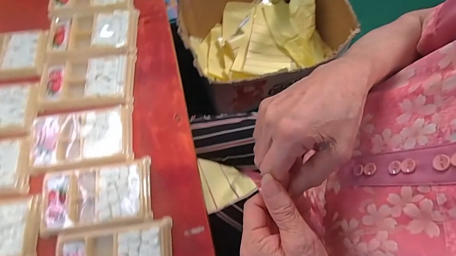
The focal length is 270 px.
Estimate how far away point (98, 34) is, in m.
0.397
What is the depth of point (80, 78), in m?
0.371
